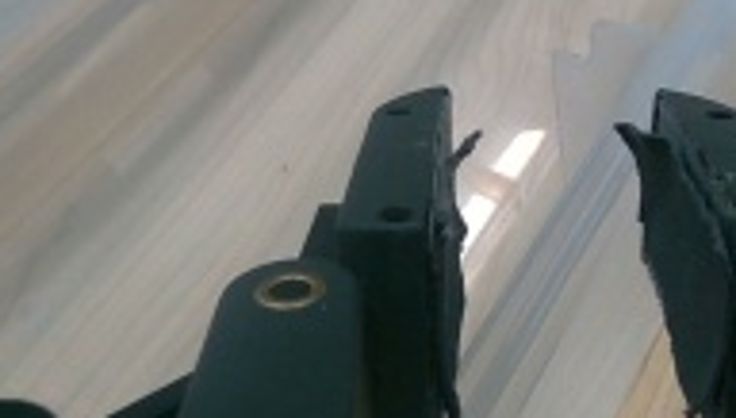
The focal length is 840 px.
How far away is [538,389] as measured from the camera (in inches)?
7.48

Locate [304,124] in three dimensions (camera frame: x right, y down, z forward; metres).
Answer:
(-0.018, -0.026, 0.257)

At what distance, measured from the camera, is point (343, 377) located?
0.221 ft

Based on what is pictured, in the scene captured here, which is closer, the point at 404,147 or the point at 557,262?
the point at 404,147

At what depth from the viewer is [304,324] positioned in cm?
7.4

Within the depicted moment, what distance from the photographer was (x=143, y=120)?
0.898 ft

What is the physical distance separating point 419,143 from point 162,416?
0.04 meters

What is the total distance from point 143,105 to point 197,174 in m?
0.04

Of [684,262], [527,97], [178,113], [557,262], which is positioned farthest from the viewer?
[178,113]

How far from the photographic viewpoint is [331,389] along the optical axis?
0.07 meters

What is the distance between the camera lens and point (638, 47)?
244 millimetres

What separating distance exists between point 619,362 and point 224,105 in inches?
5.80

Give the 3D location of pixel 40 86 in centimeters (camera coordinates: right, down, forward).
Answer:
(-10.7, -4.1, 29.6)

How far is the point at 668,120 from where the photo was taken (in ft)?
0.33

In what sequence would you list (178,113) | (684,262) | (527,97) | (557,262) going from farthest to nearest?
(178,113) → (527,97) → (557,262) → (684,262)

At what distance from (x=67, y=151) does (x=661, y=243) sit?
0.711 feet

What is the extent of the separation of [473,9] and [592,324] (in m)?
0.12

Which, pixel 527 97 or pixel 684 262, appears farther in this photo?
pixel 527 97

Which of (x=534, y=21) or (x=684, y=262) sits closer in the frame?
(x=684, y=262)

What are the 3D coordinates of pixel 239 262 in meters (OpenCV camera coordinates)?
(-0.033, 0.014, 0.232)

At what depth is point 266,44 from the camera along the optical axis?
0.927 ft

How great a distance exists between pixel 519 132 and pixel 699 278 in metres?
0.15

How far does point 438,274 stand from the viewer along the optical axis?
8.5 centimetres
